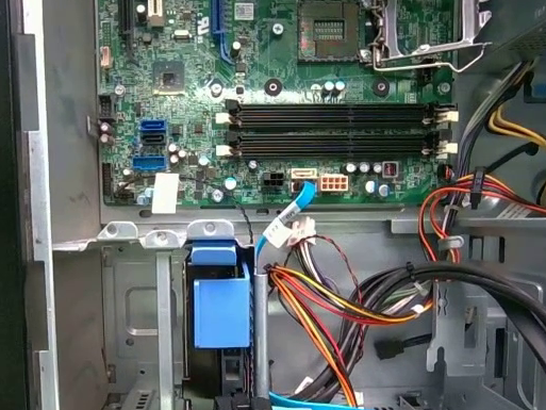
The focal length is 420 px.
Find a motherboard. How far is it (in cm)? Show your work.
Position in the image: (246, 93)
Endpoints: (99, 99), (450, 99)
Size in pixels = 450 − 99 = 351 px
True size ≈ 24.4 cm
Depth = focal length × true size ÷ size in pixels = 420 × 24.4 ÷ 351 = 29.2 cm
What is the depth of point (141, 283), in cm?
31.6
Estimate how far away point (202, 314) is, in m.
0.159
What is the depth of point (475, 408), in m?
0.275
